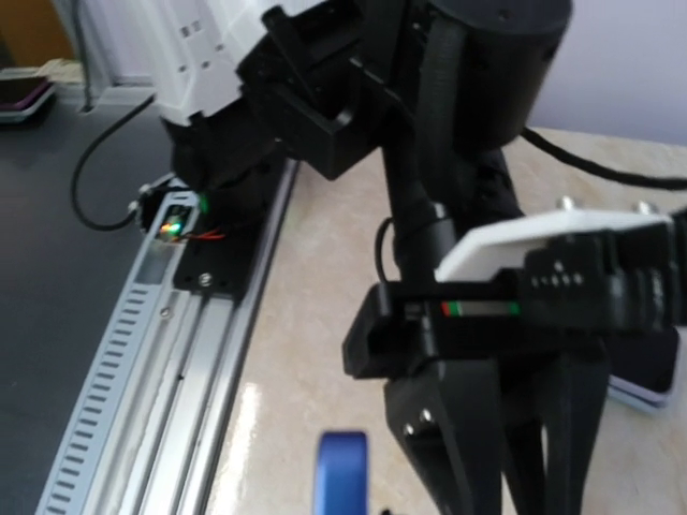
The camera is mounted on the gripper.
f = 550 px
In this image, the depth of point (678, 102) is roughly 0.581 meters.
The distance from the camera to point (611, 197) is 0.535 meters.
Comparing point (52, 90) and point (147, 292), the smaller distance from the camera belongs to point (147, 292).
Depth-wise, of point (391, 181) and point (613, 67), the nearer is point (391, 181).
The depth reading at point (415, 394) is 0.185 meters.
